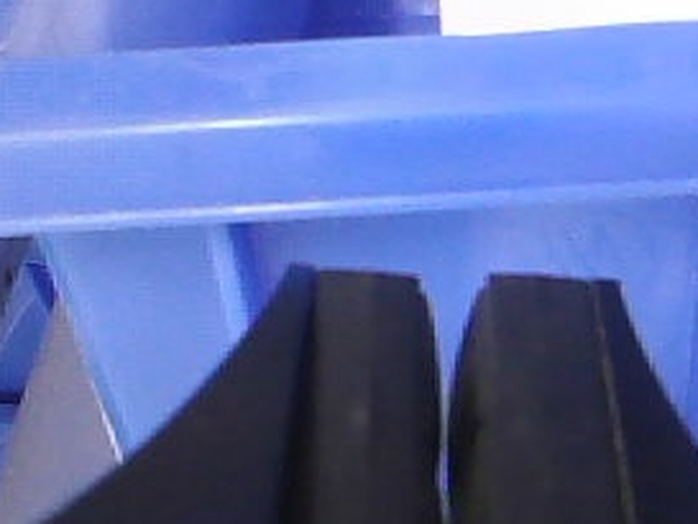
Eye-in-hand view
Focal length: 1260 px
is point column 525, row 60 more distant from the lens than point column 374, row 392 yep
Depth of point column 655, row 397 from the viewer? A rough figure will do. 10 cm
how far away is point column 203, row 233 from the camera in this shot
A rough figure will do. 17 cm
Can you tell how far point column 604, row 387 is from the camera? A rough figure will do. 10 cm
